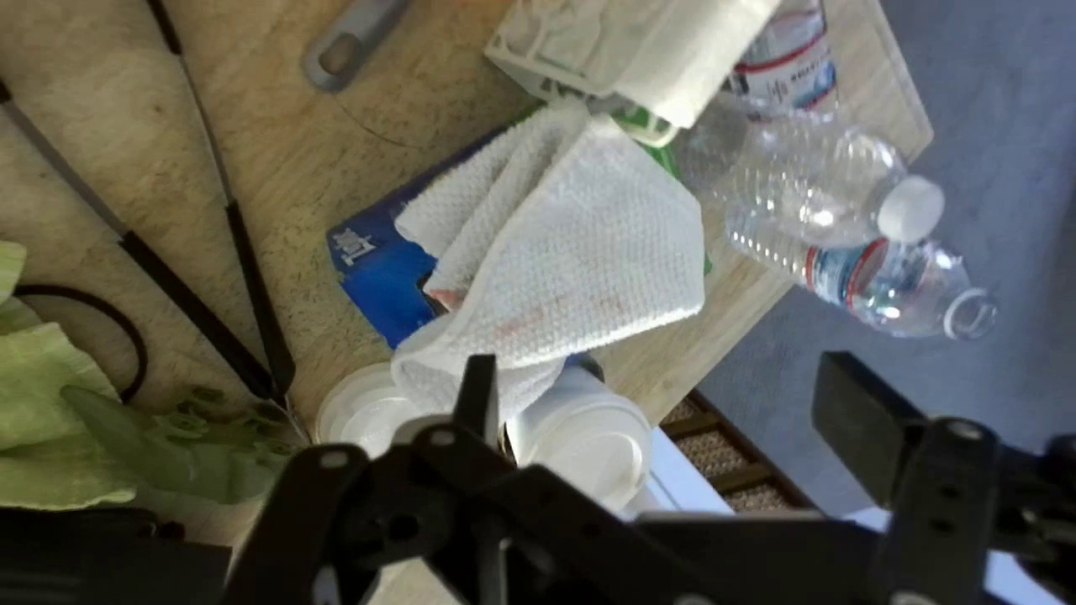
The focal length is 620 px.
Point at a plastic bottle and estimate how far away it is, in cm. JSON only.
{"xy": [898, 284], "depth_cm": 36.3}
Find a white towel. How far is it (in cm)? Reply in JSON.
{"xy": [561, 303], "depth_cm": 23.4}
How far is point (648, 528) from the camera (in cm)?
9.4
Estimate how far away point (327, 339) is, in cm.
40.8
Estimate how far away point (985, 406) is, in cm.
262.7
